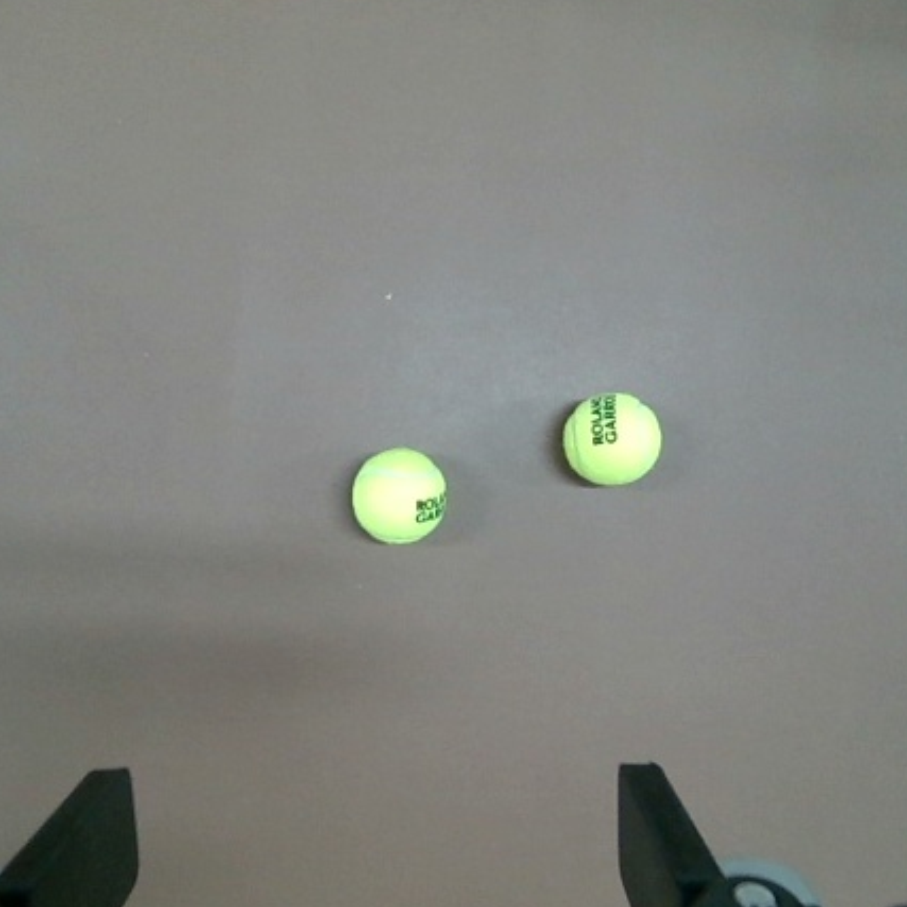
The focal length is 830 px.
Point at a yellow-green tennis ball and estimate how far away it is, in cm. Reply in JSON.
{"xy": [400, 487], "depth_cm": 56.5}
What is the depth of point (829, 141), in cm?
63.0
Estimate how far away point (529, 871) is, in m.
0.639
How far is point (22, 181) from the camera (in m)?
0.599
